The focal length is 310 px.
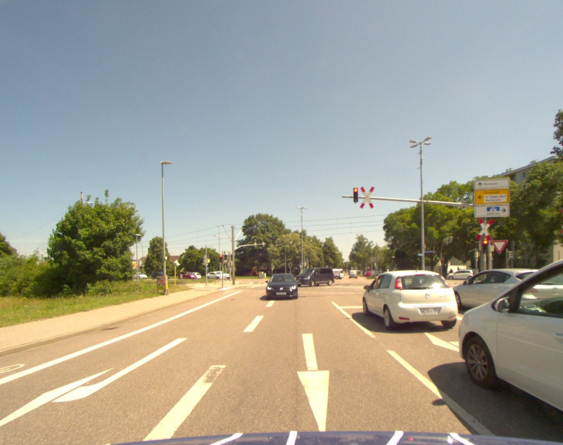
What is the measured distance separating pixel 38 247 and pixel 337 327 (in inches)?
2337

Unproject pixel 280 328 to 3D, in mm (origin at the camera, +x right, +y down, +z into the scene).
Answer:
(-38, 3192, 9040)

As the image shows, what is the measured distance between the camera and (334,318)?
10.4 metres

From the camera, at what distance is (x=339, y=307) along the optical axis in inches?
521

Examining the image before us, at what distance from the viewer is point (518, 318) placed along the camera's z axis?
3081 millimetres

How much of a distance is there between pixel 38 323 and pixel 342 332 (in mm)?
10118

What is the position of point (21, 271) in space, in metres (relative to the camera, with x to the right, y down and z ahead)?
(-31.96, 6.25, 39.28)

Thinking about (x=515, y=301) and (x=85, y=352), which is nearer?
(x=515, y=301)

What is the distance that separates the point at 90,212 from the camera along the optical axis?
3530 cm

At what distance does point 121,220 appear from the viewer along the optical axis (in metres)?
32.8

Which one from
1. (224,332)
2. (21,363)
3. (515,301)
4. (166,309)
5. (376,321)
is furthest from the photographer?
(166,309)

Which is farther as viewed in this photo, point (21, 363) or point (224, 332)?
point (224, 332)

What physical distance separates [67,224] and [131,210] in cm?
628

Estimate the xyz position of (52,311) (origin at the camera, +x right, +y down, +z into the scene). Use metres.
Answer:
(-9.15, 3.60, 12.44)

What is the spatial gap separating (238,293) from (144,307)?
30.2 feet

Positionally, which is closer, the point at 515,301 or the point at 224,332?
the point at 515,301

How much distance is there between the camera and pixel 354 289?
26.0 meters

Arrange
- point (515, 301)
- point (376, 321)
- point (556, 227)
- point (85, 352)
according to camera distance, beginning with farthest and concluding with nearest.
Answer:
point (556, 227) → point (376, 321) → point (85, 352) → point (515, 301)

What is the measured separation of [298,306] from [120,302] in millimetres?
9100

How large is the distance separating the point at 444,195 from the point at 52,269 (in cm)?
6716

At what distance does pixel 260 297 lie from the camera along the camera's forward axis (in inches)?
758

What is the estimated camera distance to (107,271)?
3020 cm

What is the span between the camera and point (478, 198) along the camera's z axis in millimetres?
17806
